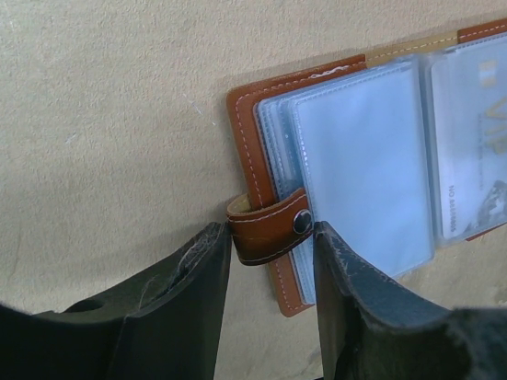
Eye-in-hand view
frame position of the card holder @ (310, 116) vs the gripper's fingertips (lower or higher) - higher
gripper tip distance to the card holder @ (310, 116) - 1.8 in
